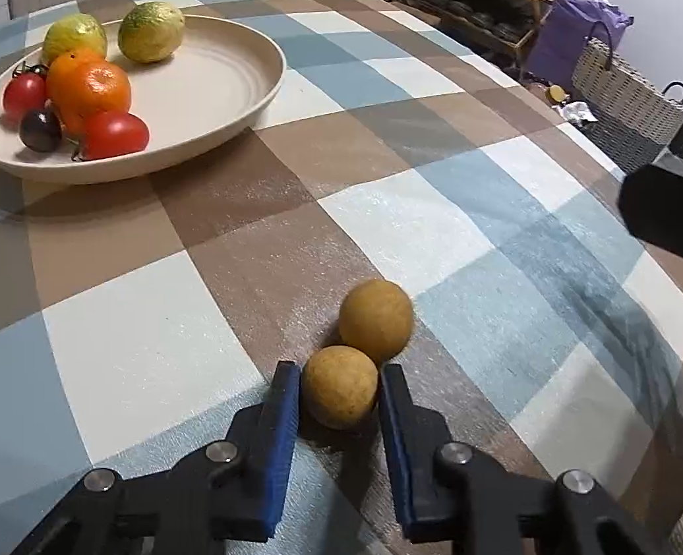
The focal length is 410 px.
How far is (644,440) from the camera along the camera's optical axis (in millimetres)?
144

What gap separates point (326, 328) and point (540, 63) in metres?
1.48

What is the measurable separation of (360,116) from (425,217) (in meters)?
0.09

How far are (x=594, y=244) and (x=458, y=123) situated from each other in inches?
5.05

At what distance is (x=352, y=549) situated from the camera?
0.344 feet

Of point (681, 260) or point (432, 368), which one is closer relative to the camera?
point (432, 368)

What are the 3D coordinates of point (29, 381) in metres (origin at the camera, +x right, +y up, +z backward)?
(-0.112, -0.038, -0.110)

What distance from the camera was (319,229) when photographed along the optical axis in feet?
0.59

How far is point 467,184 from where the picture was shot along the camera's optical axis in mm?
225

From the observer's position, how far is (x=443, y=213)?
20.4 centimetres

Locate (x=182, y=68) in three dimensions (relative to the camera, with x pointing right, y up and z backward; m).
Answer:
(-0.112, 0.147, -0.243)

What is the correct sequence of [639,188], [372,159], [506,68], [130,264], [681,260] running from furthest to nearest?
[506,68] > [681,260] > [372,159] > [130,264] > [639,188]

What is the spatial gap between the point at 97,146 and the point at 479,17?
5.400 feet

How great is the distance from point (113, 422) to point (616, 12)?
158.5 centimetres

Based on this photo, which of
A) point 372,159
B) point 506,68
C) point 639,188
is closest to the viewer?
point 639,188

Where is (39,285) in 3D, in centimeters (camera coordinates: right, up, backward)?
(-12.3, -0.4, -13.3)

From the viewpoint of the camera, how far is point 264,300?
0.15 metres

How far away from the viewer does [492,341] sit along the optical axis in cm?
16.3

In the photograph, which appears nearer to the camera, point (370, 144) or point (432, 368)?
point (432, 368)

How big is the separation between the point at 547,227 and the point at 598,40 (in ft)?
3.42

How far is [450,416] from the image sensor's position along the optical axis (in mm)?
139

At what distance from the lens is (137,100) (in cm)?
21.3
